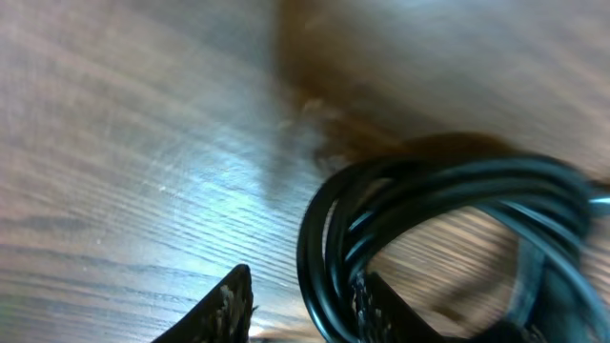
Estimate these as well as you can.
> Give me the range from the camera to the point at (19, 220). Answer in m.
The point at (19, 220) sits about 0.121 meters away.
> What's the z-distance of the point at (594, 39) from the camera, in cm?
Depth: 8.3 centimeters.
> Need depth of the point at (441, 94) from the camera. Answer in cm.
The camera is 9.2 centimeters from the point at (441, 94).
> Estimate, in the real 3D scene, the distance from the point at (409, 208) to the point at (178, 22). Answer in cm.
Straight line: 8.8 centimeters.
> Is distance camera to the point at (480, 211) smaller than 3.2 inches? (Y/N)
N
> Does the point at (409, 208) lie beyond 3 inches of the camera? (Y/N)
Y
